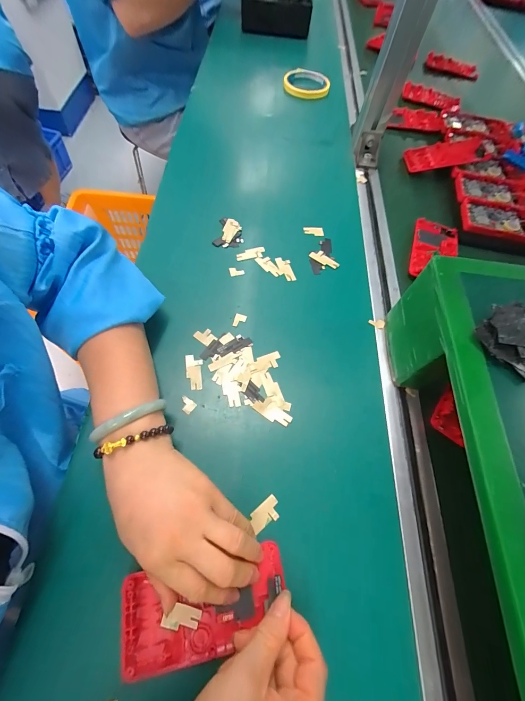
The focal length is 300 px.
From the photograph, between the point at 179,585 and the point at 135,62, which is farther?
the point at 135,62

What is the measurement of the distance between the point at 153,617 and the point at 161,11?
1.11m

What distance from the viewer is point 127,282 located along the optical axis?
0.31 metres

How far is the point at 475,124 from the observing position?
1.784 ft

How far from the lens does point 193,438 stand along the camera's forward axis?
29.9 centimetres

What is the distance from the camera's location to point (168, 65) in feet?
2.52

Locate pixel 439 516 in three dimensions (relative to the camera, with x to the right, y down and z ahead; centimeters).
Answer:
(16.4, 15.4, 27.9)

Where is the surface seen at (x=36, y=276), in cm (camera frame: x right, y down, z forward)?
(-19.6, -6.4, 26.1)

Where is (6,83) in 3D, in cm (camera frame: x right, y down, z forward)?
(-66.8, -69.7, 78.4)

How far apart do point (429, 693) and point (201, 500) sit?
0.732 feet

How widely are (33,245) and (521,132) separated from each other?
776 millimetres

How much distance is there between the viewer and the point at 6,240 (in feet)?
0.77

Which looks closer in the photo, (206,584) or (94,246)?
(206,584)

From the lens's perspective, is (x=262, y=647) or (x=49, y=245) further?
(x=49, y=245)

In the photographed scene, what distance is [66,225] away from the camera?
0.27 meters

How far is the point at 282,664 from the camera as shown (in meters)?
0.20

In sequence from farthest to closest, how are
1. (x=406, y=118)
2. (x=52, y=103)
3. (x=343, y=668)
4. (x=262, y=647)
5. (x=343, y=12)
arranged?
(x=52, y=103), (x=343, y=12), (x=406, y=118), (x=343, y=668), (x=262, y=647)

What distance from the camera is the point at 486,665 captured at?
0.31 m

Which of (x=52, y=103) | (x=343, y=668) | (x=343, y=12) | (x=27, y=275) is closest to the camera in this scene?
(x=27, y=275)

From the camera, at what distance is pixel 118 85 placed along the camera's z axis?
2.603 feet

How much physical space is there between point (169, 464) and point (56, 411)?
0.12 metres

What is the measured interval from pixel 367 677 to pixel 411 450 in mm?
201

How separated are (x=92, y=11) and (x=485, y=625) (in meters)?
1.25
